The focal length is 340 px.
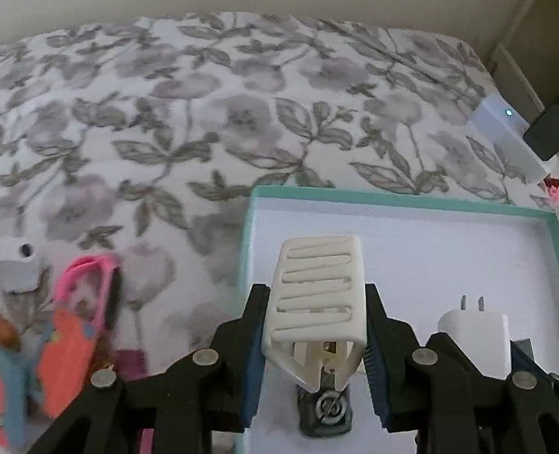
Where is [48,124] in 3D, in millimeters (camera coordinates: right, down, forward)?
(-248, -102, 284)

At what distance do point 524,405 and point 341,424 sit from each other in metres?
0.14

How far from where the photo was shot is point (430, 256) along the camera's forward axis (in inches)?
10.07

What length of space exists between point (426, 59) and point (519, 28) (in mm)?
234

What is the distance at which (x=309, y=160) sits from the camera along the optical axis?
0.29m

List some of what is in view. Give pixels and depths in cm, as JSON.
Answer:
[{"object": "cream slotted clip", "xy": [317, 292], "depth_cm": 11.0}, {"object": "dark key fob", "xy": [326, 408], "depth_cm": 17.6}, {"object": "teal-rimmed white tray", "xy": [400, 200], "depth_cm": 24.9}]

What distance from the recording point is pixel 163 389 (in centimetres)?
7.2

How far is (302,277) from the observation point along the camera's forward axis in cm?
11.7

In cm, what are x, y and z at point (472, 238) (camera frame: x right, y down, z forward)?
(17.1, 1.3, 26.6)

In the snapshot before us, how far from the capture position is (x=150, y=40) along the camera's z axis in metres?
0.35

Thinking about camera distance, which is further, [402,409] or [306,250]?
[306,250]

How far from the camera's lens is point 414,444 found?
191 mm

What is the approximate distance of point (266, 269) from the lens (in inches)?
9.52

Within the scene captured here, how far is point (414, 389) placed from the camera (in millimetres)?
74

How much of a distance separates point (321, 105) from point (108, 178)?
0.21 m

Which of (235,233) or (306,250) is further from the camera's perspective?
(235,233)

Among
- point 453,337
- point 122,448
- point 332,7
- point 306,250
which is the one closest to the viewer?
point 122,448

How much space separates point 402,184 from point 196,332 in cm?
21.2
